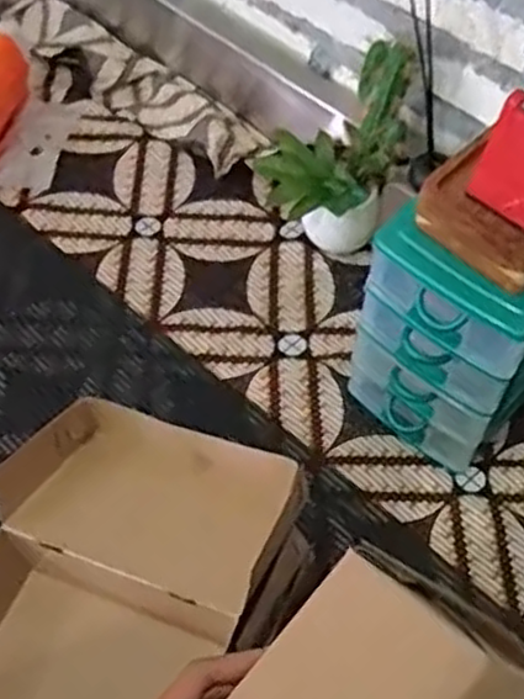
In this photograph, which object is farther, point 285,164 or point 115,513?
point 285,164

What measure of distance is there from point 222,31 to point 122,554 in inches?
25.42

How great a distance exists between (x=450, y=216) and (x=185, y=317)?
0.307 meters

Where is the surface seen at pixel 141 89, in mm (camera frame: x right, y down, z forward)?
(-137, -295, 980)

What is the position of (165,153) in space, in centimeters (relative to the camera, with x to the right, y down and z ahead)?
(-10.4, -21.2, 92.7)

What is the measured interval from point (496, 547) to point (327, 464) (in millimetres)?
158

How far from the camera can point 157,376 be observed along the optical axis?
765 mm

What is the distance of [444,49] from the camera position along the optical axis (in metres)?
0.736

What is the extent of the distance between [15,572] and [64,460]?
0.289 feet

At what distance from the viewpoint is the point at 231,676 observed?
1.340 ft

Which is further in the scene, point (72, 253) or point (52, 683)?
point (72, 253)

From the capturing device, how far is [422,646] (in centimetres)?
37.4

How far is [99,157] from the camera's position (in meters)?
0.939

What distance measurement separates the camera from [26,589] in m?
0.564

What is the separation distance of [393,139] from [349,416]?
254 mm

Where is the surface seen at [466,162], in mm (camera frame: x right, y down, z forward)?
(141, -128, 578)

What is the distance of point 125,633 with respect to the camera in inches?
21.46

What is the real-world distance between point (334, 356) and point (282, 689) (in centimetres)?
43.0

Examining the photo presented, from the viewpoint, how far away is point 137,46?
105.0cm

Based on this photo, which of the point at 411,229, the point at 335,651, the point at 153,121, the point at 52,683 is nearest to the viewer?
the point at 335,651

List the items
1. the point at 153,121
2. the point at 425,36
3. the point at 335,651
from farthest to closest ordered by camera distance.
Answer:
the point at 153,121
the point at 425,36
the point at 335,651

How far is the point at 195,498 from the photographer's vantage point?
1.880 ft

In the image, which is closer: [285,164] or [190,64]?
[285,164]
